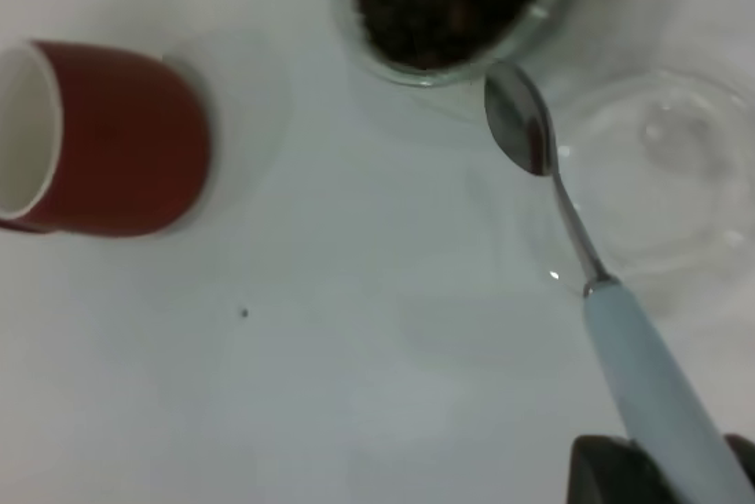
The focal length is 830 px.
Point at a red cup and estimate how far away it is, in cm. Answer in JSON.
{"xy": [88, 143], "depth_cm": 36.7}
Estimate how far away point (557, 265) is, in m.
0.317
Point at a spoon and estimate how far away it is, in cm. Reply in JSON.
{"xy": [721, 488], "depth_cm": 11.4}
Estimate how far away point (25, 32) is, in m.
0.534
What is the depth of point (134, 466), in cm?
47.0
